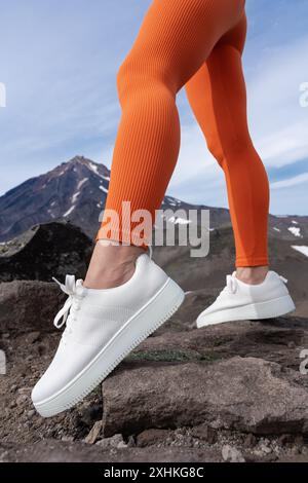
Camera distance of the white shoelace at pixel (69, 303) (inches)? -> Close to 36.9 inches.
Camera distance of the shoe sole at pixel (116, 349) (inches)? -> Close to 35.5 inches.
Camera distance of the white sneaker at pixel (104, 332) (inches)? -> Close to 35.3 inches.
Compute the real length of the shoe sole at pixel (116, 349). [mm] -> Estimated 250 millimetres.
